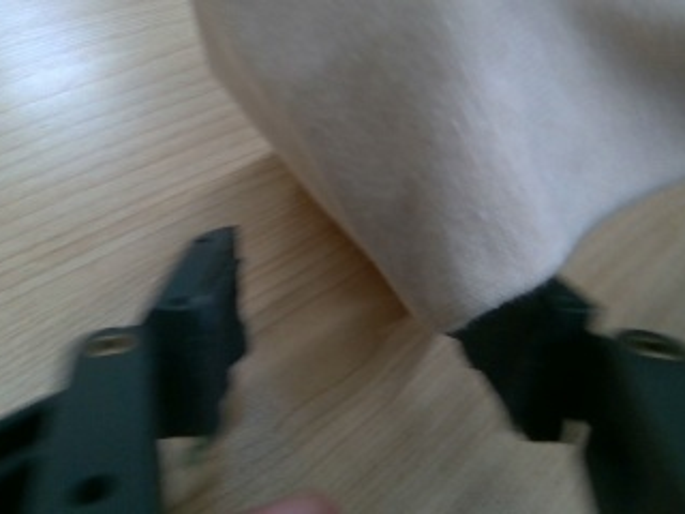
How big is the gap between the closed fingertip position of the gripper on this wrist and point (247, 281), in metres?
0.03

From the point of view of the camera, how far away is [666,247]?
0.18m

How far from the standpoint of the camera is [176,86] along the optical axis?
162mm

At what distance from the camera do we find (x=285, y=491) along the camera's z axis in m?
0.10

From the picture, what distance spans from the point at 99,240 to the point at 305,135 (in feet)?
0.22

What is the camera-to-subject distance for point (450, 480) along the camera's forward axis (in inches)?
4.37

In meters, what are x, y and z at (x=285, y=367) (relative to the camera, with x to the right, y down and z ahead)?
(-0.014, 0.028, 0.115)

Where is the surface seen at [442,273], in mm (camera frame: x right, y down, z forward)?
(19, 3, 91)

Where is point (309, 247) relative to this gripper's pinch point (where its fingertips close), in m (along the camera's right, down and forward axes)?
(-0.010, -0.005, 0.026)

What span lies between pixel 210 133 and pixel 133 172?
0.03 metres

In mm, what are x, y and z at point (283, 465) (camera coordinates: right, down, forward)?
(-13, 47, 103)

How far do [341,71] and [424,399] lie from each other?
81mm

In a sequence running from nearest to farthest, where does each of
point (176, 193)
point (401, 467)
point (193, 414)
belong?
point (193, 414) → point (401, 467) → point (176, 193)

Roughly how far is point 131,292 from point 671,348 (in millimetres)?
111

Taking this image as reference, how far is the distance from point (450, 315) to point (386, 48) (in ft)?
0.17

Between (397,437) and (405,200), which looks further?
(397,437)

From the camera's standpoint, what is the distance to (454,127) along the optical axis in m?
0.08

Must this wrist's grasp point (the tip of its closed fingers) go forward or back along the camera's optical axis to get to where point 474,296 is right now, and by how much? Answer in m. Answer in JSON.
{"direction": "back", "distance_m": 0.022}

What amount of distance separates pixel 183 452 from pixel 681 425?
0.288 ft

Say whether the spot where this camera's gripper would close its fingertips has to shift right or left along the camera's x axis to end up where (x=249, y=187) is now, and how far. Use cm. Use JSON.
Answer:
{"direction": "left", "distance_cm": 2.9}

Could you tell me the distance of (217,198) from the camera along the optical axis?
0.14 meters

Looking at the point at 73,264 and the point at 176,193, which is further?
the point at 176,193

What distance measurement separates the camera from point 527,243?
0.288 ft

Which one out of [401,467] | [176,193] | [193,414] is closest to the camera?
[193,414]

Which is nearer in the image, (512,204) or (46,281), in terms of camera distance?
(512,204)

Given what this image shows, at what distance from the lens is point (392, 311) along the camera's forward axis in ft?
0.43

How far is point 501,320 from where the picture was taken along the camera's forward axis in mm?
86
